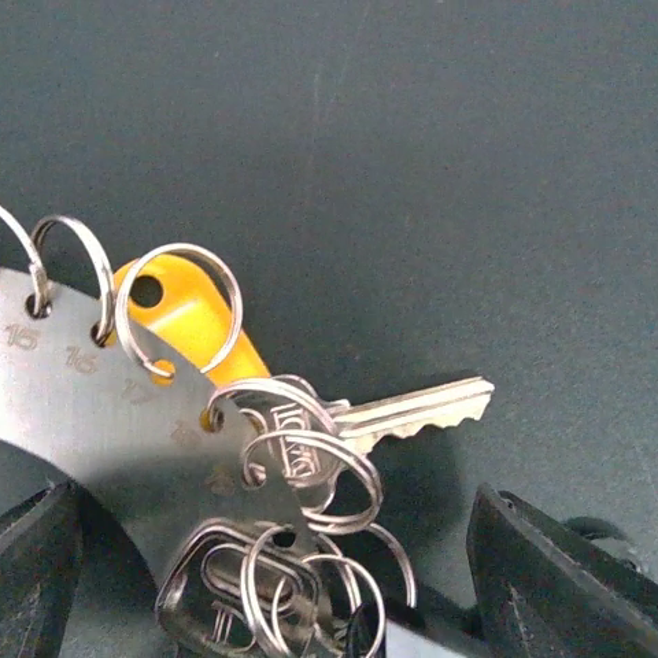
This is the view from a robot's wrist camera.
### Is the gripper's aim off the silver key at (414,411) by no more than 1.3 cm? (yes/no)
no

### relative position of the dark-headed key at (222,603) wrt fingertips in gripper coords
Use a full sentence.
Measured from the fingertips in the gripper frame, the dark-headed key at (222,603) lies 0.8 cm to the left, 0.4 cm down and 1.4 cm back.

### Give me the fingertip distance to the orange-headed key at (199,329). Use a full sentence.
The orange-headed key at (199,329) lies roughly 3.6 cm from the fingertips.

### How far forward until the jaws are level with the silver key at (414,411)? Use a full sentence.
Ignoring sideways offset, the silver key at (414,411) is ahead of the fingertips along the gripper's pointing direction by 1.1 cm.

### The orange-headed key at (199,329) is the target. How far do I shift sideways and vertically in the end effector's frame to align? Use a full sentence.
To line the gripper up with the orange-headed key at (199,329) in its own frame, it should move 1.4 cm to the left and 3.1 cm up.

